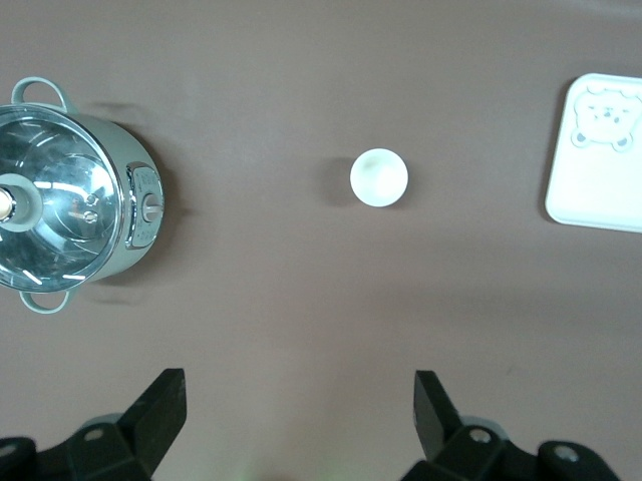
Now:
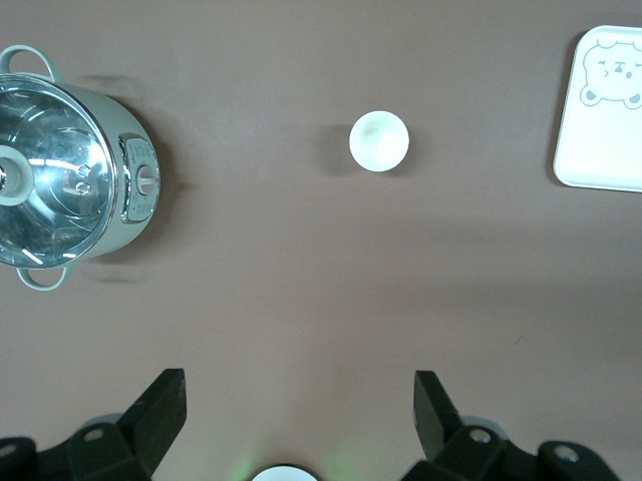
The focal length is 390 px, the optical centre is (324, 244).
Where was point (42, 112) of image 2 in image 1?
[51, 138]
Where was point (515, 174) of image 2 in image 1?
[508, 210]
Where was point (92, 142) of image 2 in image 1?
[98, 167]
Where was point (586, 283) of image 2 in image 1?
[575, 316]
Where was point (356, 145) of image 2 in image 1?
[356, 180]
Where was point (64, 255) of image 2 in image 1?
[67, 277]
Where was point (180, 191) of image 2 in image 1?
[182, 217]
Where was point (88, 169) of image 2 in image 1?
[96, 198]
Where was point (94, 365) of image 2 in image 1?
[90, 385]
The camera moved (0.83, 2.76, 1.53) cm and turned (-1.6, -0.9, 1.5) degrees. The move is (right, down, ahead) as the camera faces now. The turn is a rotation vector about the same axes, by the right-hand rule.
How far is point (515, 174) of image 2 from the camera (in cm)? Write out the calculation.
Match in image 1: (508, 210)
Lens distortion: small
Without the rotation = (508, 210) rotated by (1.6, 0.9, -1.5) degrees = (515, 194)
Disparity in y = 194 − 174 = 20 px
Pixels from centre = 194 − 244 = -50 px
Depth = (focal length × move down − pixels from centre × move ahead) ÷ disparity = (390 × 2.76 − (-50) × 1.53) ÷ 20 = (1076.4 − (-76.5)) ÷ 20 = 1152.9 ÷ 20 = 57.6 cm
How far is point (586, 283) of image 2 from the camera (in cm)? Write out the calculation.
Match in image 1: (575, 316)
Lens distortion: small
Without the rotation = (575, 316) rotated by (1.6, 0.9, -1.5) degrees = (584, 299)
Disparity in y = 299 − 283 = 16 px
Pixels from centre = 299 − 244 = 55 px
Depth = (focal length × move down − pixels from centre × move ahead) ÷ disparity = (390 × 2.76 − 55 × 1.53) ÷ 16 = (1076.4 − 84.15) ÷ 16 = 992.25 ÷ 16 = 62.0 cm
